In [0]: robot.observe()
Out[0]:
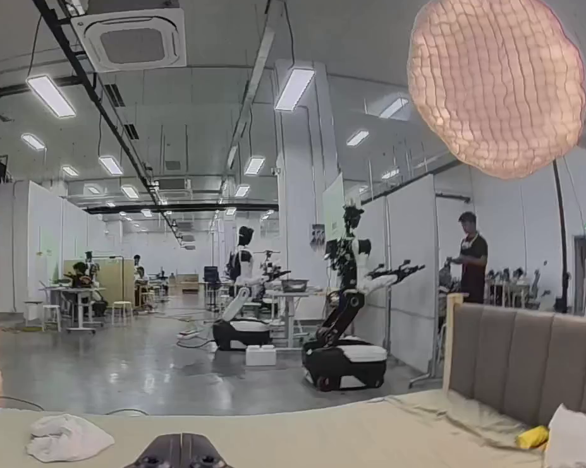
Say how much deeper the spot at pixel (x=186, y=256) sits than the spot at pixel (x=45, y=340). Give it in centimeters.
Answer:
roughly 333 cm
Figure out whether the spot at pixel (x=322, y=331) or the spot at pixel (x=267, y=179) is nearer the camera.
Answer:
the spot at pixel (x=322, y=331)
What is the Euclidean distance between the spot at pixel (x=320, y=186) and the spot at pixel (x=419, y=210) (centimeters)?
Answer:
roughly 357 cm
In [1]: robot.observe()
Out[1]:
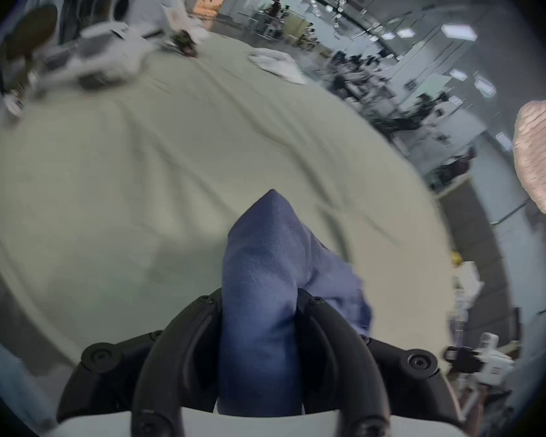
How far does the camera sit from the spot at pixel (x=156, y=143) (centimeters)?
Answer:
roughly 19 cm
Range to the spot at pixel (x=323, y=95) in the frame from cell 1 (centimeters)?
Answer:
roughly 67 cm
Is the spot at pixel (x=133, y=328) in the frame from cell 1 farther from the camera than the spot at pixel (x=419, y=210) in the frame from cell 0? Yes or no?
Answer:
no
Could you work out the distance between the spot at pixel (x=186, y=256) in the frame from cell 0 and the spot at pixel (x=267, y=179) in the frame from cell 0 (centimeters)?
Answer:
roughly 253 cm
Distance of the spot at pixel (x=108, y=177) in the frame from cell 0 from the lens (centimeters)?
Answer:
roughly 741 cm
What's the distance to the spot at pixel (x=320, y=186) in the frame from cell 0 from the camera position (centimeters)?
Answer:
roughly 671 cm
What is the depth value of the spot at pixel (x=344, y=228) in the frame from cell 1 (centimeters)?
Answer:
roughly 29 cm
